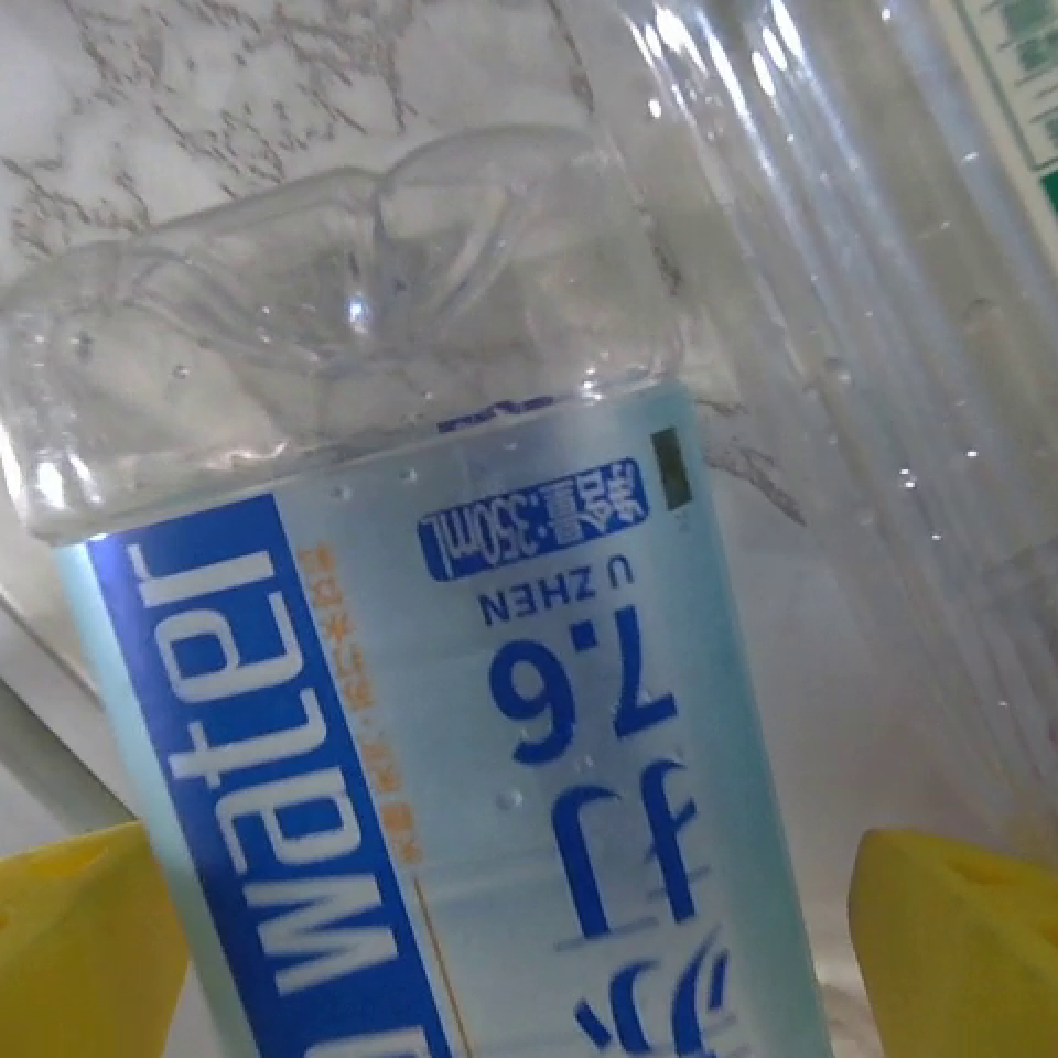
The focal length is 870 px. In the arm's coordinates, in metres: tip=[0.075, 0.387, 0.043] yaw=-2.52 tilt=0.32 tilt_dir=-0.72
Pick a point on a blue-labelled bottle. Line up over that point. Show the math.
Blue-labelled bottle: at (444, 556)
Where the gripper would land: (525, 870)
Gap right in the image: about -0.006 m
Gap up in the image: about 0.036 m
Image right, in the arm's axes = (cos(yaw), sin(yaw)) = (cos(-2.52), sin(-2.52)) = (-0.813, -0.582)
Image up, in the arm's axes = (-sin(yaw), cos(yaw)) = (0.582, -0.813)
Move = gap right * image right + gap up * image up = -0.006 * (-0.813, -0.582) + 0.036 * (0.582, -0.813) = (0.026, -0.026) m
Goal = tip + move = (0.075, 0.387) + (0.026, -0.026) = (0.101, 0.361) m
Length of the move = sqrt(0.026^2 + (-0.026)^2) = 0.037 m
Already lined up (within 0.02 m)? 0.037 >= 0.02, so no
